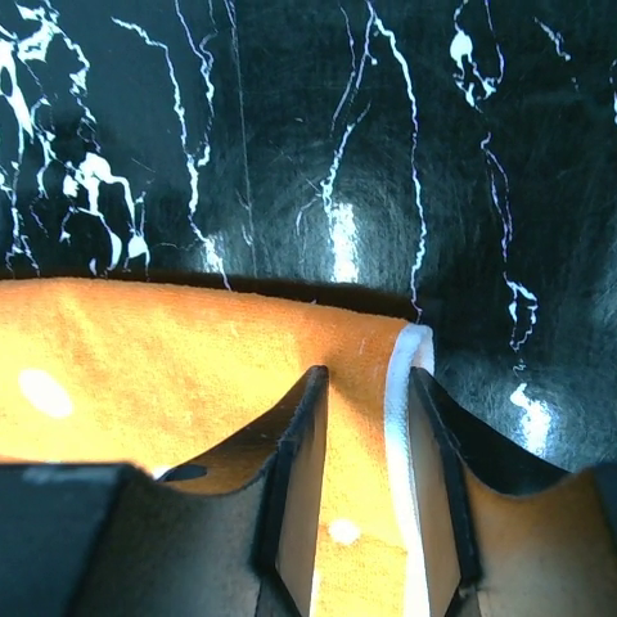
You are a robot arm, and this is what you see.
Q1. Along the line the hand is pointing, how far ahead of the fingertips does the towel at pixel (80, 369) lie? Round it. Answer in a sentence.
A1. In the pointing direction, the distance still to close between the jaws and the towel at pixel (80, 369) is 3 centimeters.

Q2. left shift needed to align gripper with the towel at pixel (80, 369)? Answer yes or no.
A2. Yes

